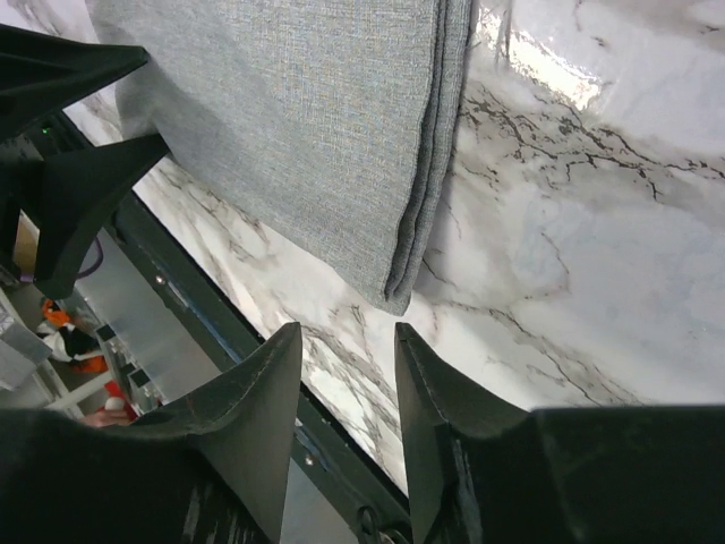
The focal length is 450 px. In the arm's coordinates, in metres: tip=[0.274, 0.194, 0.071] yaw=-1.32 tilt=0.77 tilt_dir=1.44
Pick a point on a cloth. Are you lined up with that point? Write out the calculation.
Cloth: pixel (310, 110)
Going straight down, the gripper lands at: (444, 261)
Gap right in the image ~ -0.068 m
Gap up in the image ~ 0.050 m
Image right, in the arm's axes = (cos(yaw), sin(yaw)) = (cos(-1.32), sin(-1.32)) = (0.248, -0.969)
Image up, in the arm's axes = (-sin(yaw), cos(yaw)) = (0.969, 0.248)
Move = gap right * image right + gap up * image up = -0.068 * (0.248, -0.969) + 0.050 * (0.969, 0.248) = (0.032, 0.078) m
New position = tip + move = (0.274, 0.194) + (0.032, 0.078) = (0.306, 0.272) m
Length of the move = sqrt(0.032**2 + 0.078**2) = 0.084 m
Lined up (within 0.02 m)? 0.084 >= 0.02, so no
